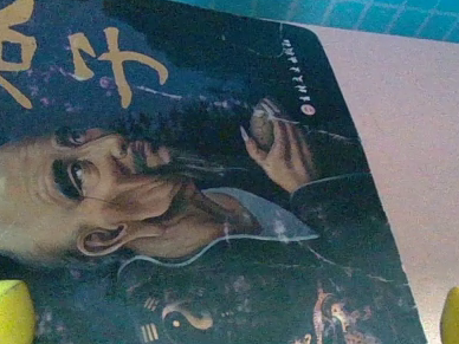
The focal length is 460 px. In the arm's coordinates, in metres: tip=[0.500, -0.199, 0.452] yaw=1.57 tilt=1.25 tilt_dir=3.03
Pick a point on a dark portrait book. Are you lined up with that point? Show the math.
Dark portrait book: pixel (182, 200)
Where the gripper would land, going straight down: (211, 340)
Error right in the picture ≈ -0.009 m
Error up in the picture ≈ 0.038 m
Picture right, in the arm's axes = (cos(yaw), sin(yaw)) = (cos(1.57), sin(1.57)) = (0.001, 1.000)
Picture up, in the arm's axes = (-sin(yaw), cos(yaw)) = (-1.000, 0.001)
Move = error right × picture right + error up × picture up = -0.009 × (0.001, 1.000) + 0.038 × (-1.000, 0.001) = (-0.038, -0.009) m
Target = tip + move = (0.500, -0.199) + (-0.038, -0.009) = (0.462, -0.208) m
Distance to move = √((-0.038)² + (-0.009)²) = 0.039 m
Lined up (within 0.02 m)? 0.039 ≥ 0.02, so no
